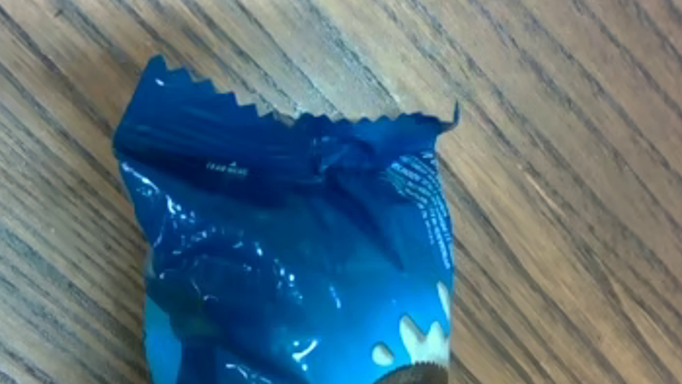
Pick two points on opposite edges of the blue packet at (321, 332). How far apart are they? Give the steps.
True size ≈ 4.5 cm
Opposite edges: (146, 331), (448, 334)
Size in pixels = √((448 - 146)² + (334 - 331)²) = 302 px
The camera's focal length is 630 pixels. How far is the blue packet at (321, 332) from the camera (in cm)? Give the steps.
Depth = focal length × true size / size in pixels = 630 × 4.5 / 302 = 9.4 cm
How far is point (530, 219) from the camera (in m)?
0.13
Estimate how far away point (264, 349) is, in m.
0.09
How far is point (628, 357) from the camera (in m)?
0.14
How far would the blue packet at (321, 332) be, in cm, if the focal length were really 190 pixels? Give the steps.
Depth = focal length × true size / size in pixels = 190 × 4.5 / 302 = 2.8 cm
